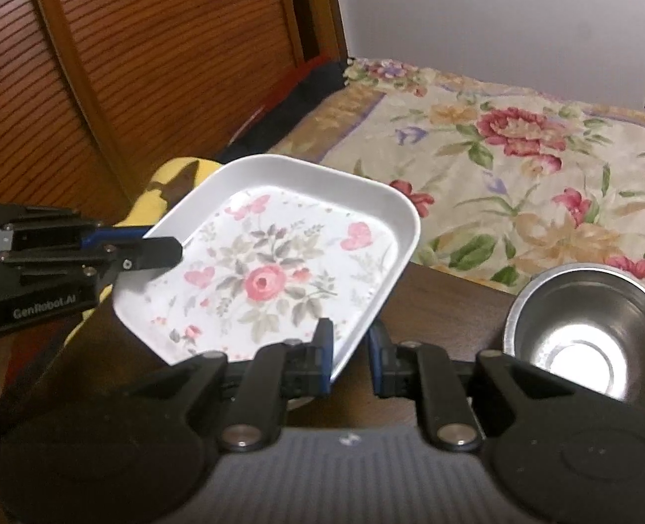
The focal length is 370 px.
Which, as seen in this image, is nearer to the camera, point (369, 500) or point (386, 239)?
point (369, 500)

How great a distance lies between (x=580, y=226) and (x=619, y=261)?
0.11 meters

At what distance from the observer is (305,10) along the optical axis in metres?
0.98

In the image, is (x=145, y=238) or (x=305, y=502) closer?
(x=305, y=502)

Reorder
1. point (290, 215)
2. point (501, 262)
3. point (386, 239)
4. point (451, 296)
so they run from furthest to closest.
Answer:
1. point (501, 262)
2. point (451, 296)
3. point (290, 215)
4. point (386, 239)

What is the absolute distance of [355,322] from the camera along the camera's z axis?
6.32 inches

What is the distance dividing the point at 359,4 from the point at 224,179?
210.3cm

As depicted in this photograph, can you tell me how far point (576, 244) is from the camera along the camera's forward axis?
1.870ft

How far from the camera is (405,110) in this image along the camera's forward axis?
97.9cm

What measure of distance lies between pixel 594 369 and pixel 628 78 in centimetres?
184.6

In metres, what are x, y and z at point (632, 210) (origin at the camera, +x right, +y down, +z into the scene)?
(0.661, -0.102, 0.570)

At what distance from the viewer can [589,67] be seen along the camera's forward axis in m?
1.24

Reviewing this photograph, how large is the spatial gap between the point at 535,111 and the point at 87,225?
3.679ft

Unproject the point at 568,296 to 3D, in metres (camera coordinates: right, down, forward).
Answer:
(0.162, 0.025, 0.202)

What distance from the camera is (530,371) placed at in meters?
0.07

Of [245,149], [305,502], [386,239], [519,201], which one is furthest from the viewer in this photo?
[245,149]

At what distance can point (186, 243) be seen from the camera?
8.21 inches

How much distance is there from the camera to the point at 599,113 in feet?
2.70

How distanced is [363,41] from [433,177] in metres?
1.62

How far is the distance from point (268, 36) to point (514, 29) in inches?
49.67

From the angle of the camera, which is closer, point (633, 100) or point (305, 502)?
point (305, 502)

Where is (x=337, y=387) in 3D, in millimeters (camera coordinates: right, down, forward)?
(9, 85, 238)

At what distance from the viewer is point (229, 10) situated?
2.643ft
